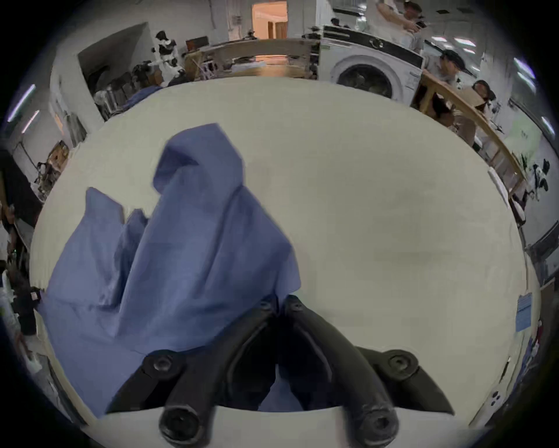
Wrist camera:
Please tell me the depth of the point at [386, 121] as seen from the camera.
about 26.9 cm
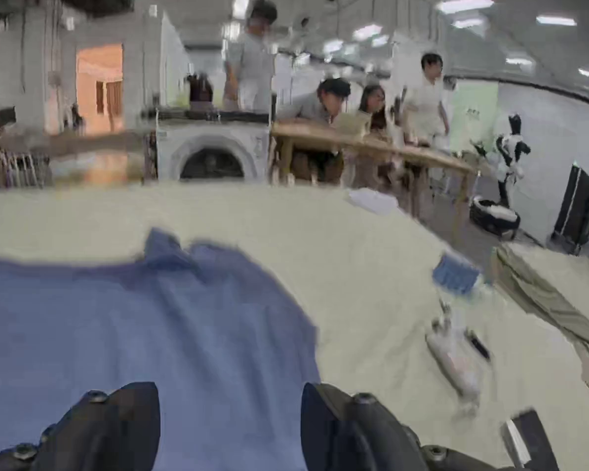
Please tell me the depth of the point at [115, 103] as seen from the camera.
about 482.0 cm
